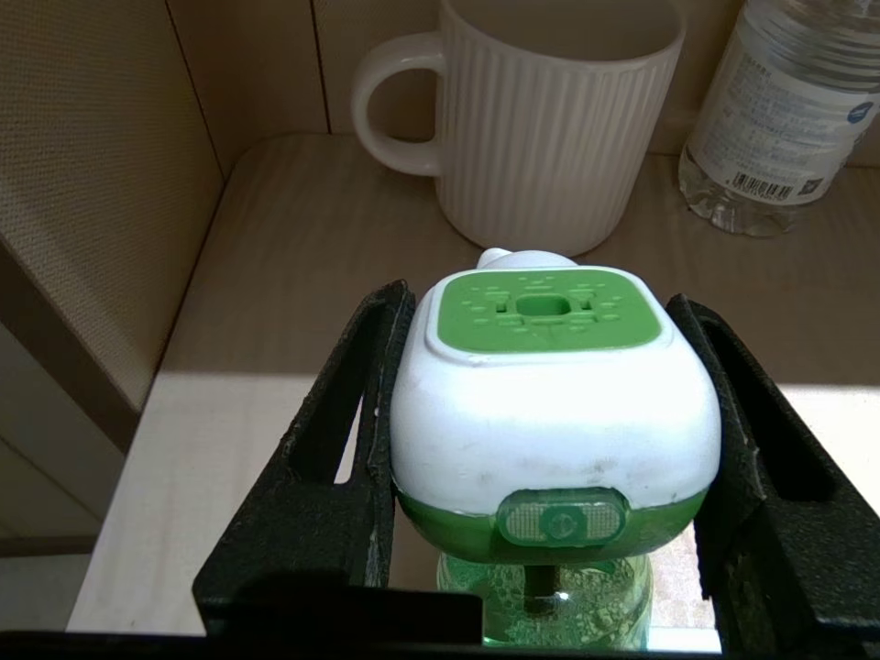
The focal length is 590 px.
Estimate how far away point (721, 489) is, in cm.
7.8
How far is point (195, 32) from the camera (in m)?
0.256
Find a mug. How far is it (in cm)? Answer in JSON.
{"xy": [555, 67], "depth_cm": 20.0}
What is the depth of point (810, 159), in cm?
25.1
